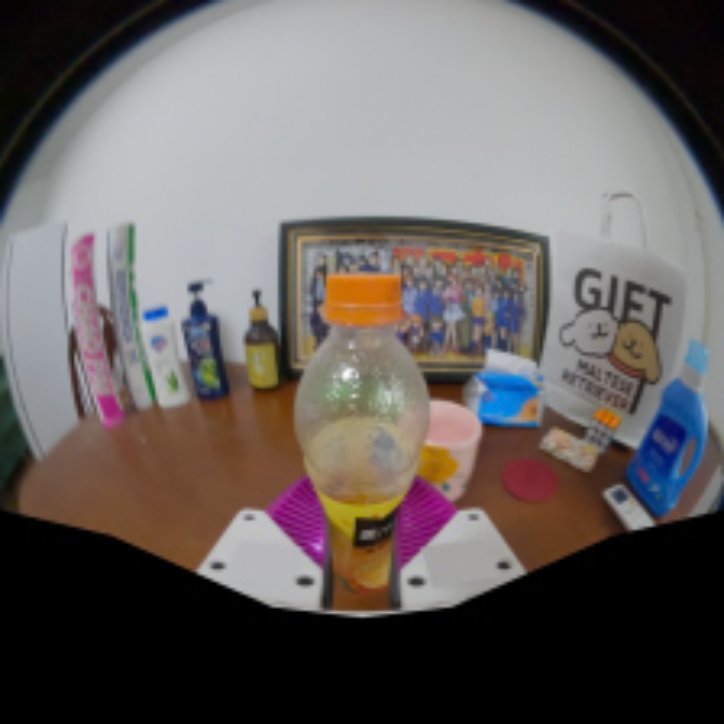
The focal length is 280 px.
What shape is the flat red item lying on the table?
The flat red item is round, like a disc.
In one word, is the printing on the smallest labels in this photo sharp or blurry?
Blurry
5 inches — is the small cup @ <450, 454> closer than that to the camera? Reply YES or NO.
NO
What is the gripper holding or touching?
A plastic drink bottle
